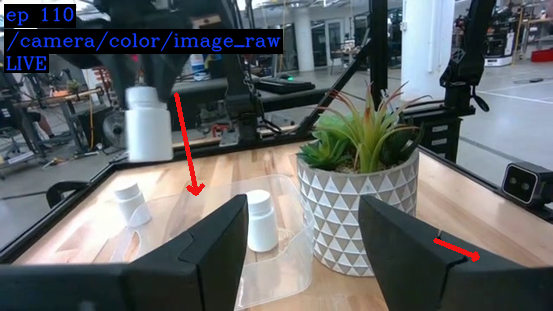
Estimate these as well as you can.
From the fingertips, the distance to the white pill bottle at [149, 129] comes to 21.3 cm.
